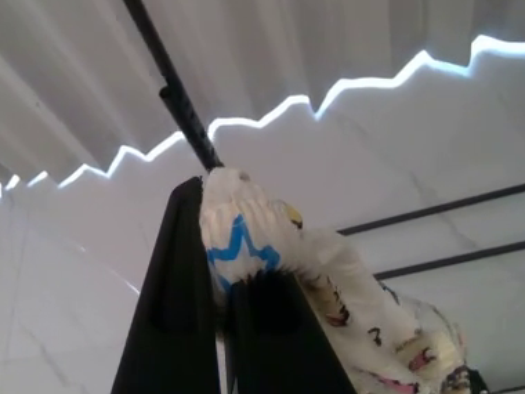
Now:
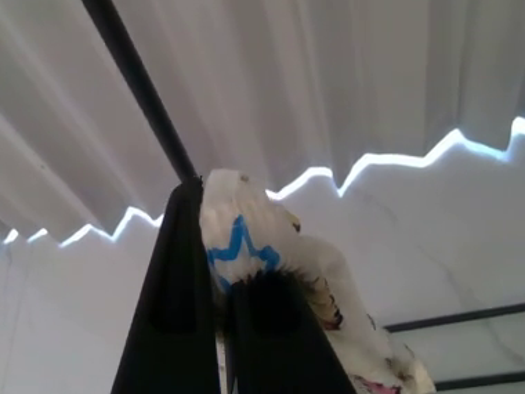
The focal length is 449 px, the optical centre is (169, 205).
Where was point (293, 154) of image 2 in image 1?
[272, 83]
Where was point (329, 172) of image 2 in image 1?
[306, 98]
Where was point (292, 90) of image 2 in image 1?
[266, 17]
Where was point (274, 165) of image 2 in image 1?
[254, 94]
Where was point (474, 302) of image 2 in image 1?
[437, 201]
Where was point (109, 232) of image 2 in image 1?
[104, 170]
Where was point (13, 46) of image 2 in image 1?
out of view
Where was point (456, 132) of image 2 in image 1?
[423, 53]
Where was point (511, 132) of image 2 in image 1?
[472, 49]
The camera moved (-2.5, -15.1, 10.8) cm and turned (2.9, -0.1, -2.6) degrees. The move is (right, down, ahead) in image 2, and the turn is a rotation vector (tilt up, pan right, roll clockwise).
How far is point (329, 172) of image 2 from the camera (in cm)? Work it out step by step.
Match in image 1: (306, 98)
Lens distortion: small
With the camera's turn undone = (306, 98) rotated by (-2.9, 0.1, 2.6) degrees = (310, 128)
Parallax in y = 128 - 172 = -44 px
Pixels from centre = 128 - 205 = -77 px
Depth = (focal length * move down - pixels from centre * move ahead) / parallax = (449 * (-15.1) - (-77) * 10.8) / (-44) = (-6779.9 - (-831.6)) / (-44) = -5948.3 / (-44) = 135.2 cm
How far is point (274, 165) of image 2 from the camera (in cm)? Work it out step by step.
Match in image 1: (254, 94)
Lens distortion: small
With the camera's turn undone = (254, 94) rotated by (-2.9, 0.1, 2.6) degrees = (258, 122)
Parallax in y = 122 - 165 = -43 px
Pixels from centre = 122 - 205 = -83 px
Depth = (focal length * move down - pixels from centre * move ahead) / parallax = (449 * (-15.1) - (-83) * 10.8) / (-43) = (-6779.9 - (-896.4)) / (-43) = -5883.5 / (-43) = 136.8 cm
